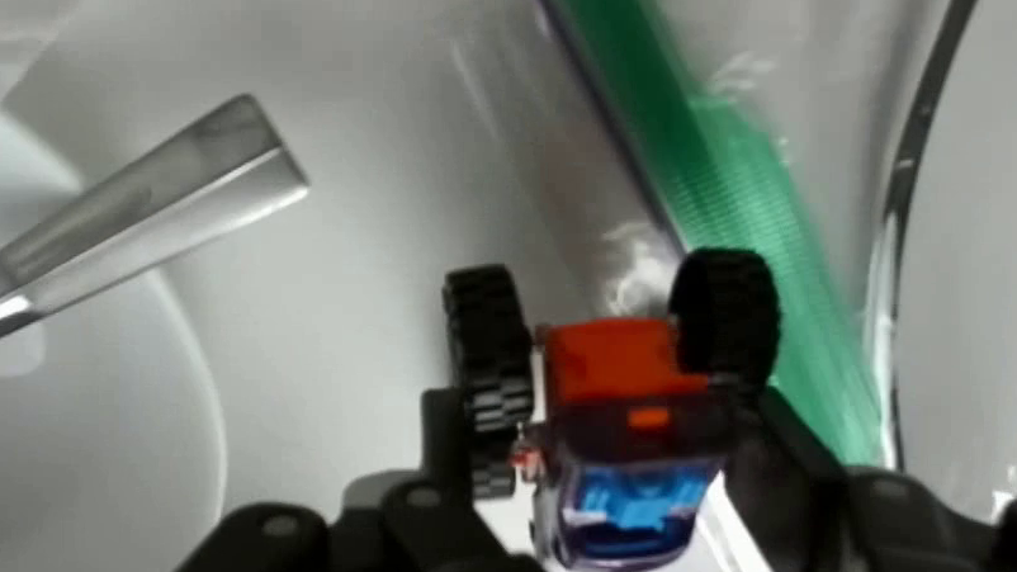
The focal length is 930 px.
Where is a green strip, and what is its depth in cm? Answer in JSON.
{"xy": [739, 222], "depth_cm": 17.5}
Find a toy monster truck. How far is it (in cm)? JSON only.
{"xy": [614, 424], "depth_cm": 14.4}
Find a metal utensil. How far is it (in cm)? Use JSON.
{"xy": [119, 232], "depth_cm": 16.3}
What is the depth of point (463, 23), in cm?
16.2
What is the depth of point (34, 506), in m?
0.211
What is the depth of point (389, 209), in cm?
18.0
